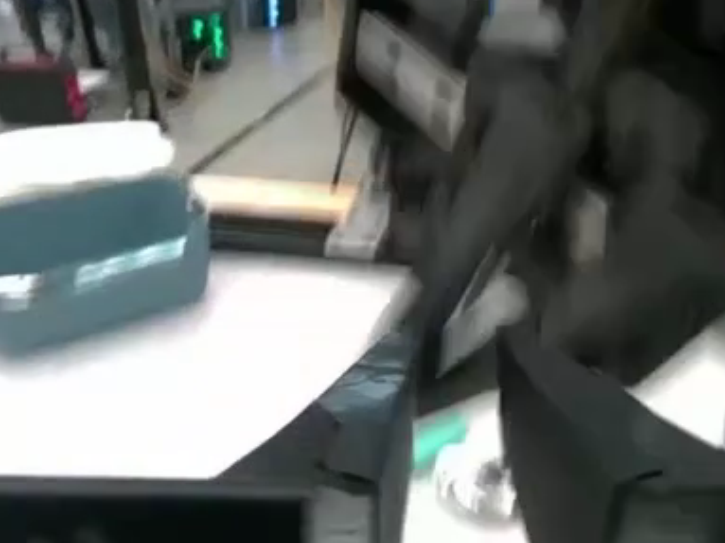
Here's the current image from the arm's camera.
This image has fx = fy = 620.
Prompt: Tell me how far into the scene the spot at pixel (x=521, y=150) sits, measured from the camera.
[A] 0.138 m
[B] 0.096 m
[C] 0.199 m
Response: A

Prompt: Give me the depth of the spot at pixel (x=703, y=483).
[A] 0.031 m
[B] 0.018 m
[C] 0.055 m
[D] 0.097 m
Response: C

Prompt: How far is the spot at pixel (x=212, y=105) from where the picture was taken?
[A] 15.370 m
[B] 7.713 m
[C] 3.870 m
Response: C

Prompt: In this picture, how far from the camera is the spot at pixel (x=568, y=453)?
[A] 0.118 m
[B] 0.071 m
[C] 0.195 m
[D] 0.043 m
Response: B

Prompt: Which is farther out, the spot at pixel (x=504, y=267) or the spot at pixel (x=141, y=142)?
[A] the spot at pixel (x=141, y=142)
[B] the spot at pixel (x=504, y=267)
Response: A

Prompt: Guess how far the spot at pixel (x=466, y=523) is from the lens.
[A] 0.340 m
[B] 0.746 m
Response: A

